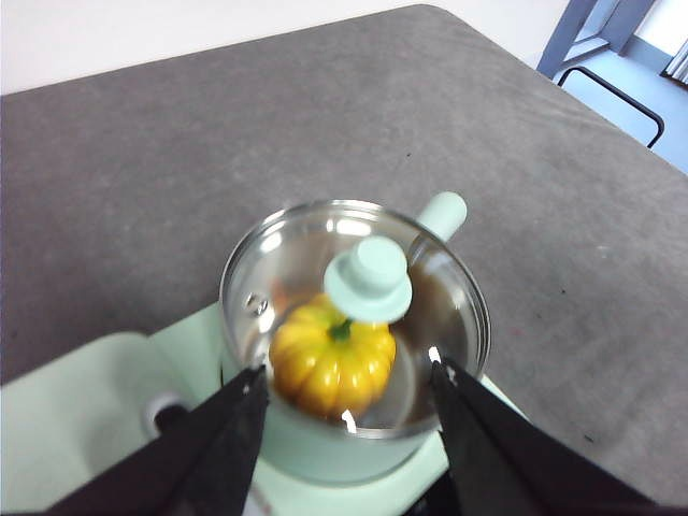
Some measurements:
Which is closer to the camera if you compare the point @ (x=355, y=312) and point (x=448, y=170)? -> the point @ (x=355, y=312)
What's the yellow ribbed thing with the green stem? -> It looks like a small pumpkin, probably a toy one.
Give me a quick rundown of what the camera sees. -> A pale green pot with a see-through lid sits on a light green base, with a small yellow pumpkin-like item visible inside. Black gripper fingers reach in from the bottom edge. The surface around it is dark grey, with a pale floor beyond it at the top right.
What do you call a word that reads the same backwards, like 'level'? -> It's called a palindrome.
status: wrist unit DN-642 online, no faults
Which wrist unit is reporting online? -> DN-642.
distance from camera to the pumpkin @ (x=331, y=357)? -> roughly 0.299 metres
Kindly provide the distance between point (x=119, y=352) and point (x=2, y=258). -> roughly 0.199 metres
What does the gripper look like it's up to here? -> It seems to be working with the covered pot, perhaps about to handle its lid.
